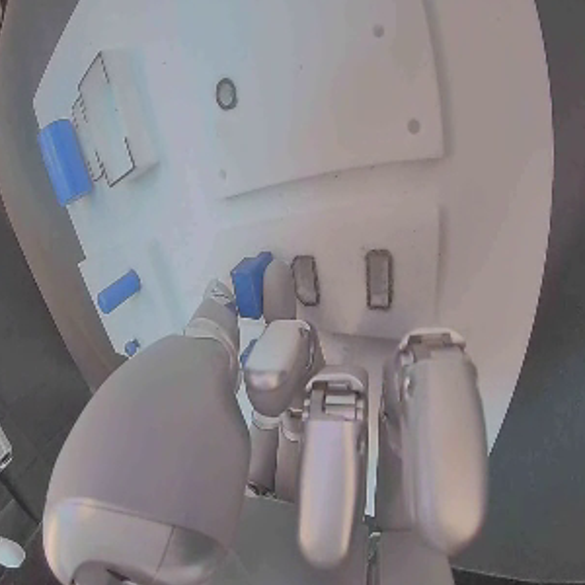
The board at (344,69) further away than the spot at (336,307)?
no

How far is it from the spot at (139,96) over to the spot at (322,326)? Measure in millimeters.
around 162 mm

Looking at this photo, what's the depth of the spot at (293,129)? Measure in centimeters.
around 11.1 cm

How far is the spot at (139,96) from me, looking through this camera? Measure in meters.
around 0.135 m

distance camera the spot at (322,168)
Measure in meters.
around 0.114 m

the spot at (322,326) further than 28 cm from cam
no

